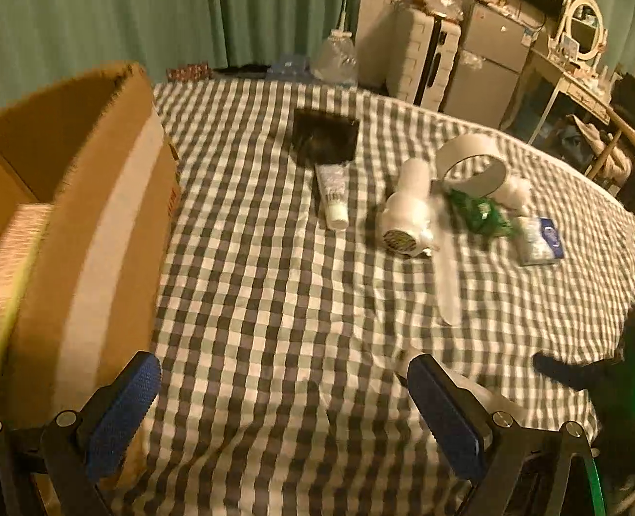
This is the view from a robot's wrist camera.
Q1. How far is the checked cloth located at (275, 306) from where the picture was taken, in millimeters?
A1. Approximately 229 mm

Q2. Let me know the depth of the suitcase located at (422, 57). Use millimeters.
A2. Approximately 1217 mm

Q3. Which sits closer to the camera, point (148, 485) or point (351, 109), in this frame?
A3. Point (148, 485)

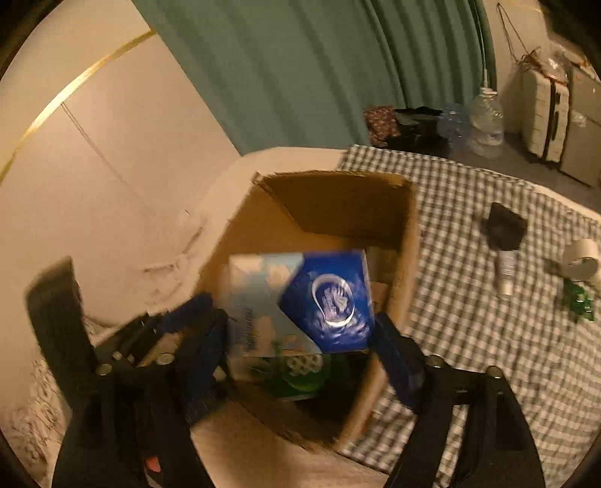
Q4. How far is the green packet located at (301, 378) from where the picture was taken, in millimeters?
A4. Approximately 229 mm

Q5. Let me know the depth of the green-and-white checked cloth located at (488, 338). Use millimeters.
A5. Approximately 212 mm

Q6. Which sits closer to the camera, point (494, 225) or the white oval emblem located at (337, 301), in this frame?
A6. The white oval emblem located at (337, 301)

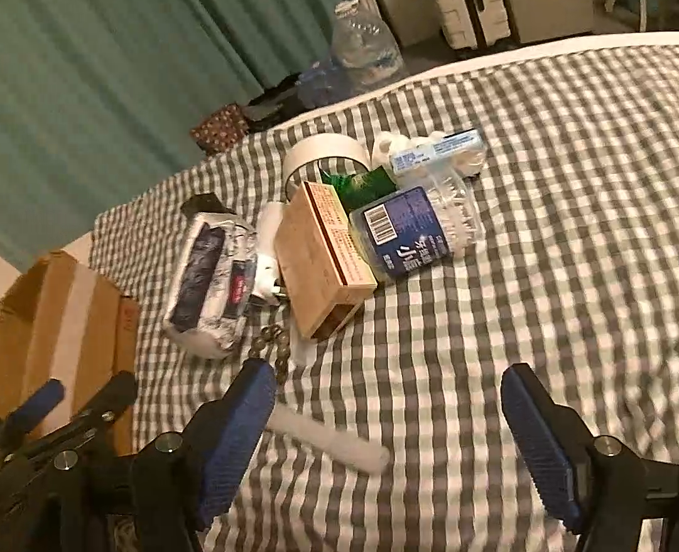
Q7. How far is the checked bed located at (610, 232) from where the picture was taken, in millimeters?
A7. Approximately 237 mm

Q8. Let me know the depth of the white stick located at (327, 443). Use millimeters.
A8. Approximately 268 mm

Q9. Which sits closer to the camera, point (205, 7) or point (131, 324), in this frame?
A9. Point (131, 324)

